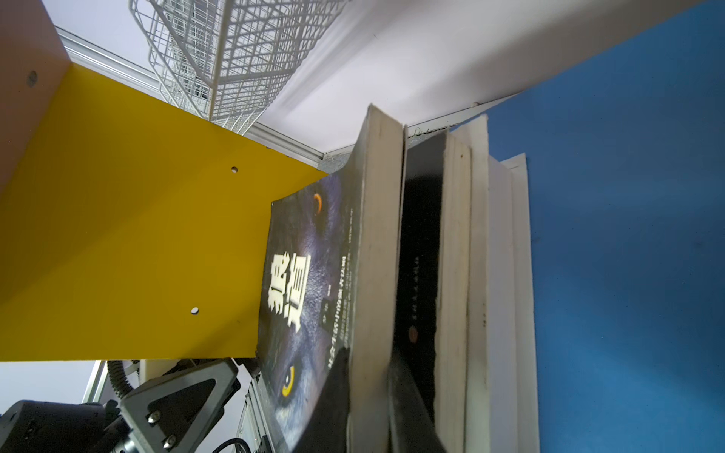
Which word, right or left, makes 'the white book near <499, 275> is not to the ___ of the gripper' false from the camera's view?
right
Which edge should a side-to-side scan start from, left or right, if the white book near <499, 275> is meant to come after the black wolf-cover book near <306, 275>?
left
